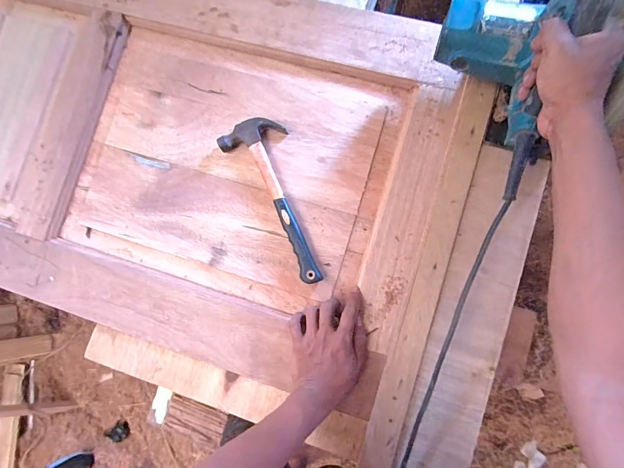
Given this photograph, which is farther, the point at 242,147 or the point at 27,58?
the point at 27,58

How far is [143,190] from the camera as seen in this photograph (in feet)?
1.929

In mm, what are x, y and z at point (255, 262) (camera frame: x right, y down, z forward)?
(-91, 47, 545)

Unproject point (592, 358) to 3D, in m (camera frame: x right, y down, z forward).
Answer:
(0.215, 0.096, 0.258)

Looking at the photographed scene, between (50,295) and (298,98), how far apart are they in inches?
21.75

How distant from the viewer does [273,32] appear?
0.578 metres

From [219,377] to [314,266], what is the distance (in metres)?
0.232

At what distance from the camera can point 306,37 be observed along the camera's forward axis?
22.45 inches

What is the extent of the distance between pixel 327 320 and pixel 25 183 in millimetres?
608

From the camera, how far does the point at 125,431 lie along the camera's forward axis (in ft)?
4.764

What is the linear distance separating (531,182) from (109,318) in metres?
0.697

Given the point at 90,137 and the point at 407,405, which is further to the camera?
the point at 90,137

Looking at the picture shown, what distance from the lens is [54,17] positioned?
650 millimetres

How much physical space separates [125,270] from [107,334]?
0.110 metres

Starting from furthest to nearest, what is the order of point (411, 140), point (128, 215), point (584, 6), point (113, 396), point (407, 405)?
point (113, 396) → point (128, 215) → point (411, 140) → point (407, 405) → point (584, 6)

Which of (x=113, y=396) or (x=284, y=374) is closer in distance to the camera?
(x=284, y=374)

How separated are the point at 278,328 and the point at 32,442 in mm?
1828

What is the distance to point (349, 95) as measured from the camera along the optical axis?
56.0cm

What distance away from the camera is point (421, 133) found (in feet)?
1.734

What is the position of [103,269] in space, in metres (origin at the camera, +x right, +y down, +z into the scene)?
(-0.355, 0.061, 0.571)

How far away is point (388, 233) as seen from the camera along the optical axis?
518mm

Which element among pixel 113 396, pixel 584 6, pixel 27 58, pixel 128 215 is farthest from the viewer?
pixel 113 396

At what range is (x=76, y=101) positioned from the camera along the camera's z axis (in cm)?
61.6
